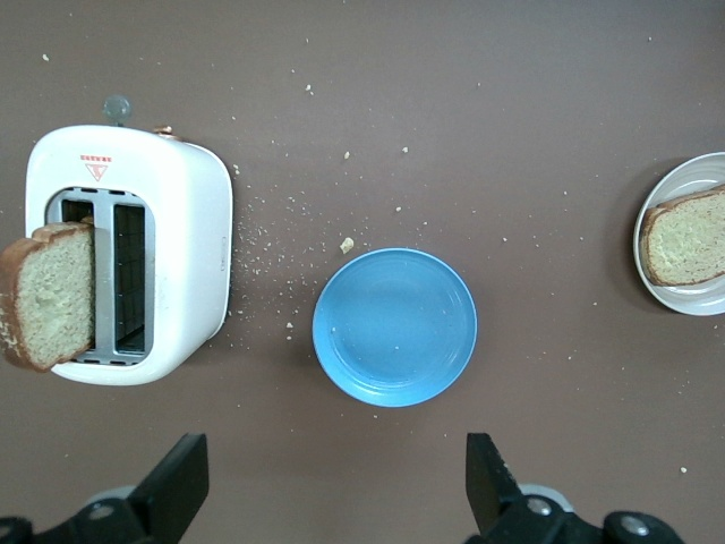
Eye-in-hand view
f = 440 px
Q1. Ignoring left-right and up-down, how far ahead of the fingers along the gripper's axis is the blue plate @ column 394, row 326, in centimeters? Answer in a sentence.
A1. The along-axis distance from the fingertips to the blue plate @ column 394, row 326 works out to 38.0 centimeters.

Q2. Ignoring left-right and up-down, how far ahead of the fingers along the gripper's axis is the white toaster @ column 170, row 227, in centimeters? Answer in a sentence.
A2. The along-axis distance from the fingertips to the white toaster @ column 170, row 227 works out to 20.5 centimeters.

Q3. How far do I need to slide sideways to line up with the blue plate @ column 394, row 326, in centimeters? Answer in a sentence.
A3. The lateral shift required before the jaws line up with the blue plate @ column 394, row 326 is 4.5 centimeters to the right.

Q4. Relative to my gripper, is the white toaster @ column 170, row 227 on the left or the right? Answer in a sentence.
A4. To grasp the white toaster @ column 170, row 227, the jaws have to slide left.

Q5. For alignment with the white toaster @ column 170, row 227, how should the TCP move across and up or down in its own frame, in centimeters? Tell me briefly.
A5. You'd move 15.2 centimeters to the left and 8.6 centimeters up.

